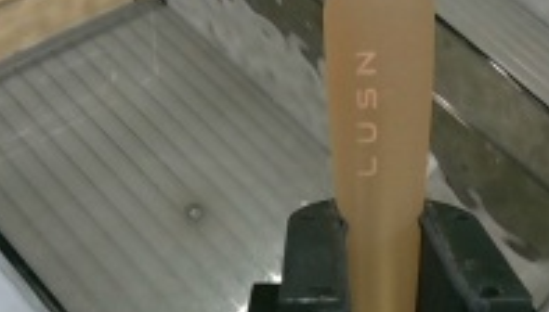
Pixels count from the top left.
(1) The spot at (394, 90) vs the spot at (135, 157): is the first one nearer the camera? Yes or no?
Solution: Yes.
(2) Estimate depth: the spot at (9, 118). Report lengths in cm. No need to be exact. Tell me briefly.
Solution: Around 29 cm.
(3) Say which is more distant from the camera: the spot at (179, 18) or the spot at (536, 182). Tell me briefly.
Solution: The spot at (179, 18), I'd say.
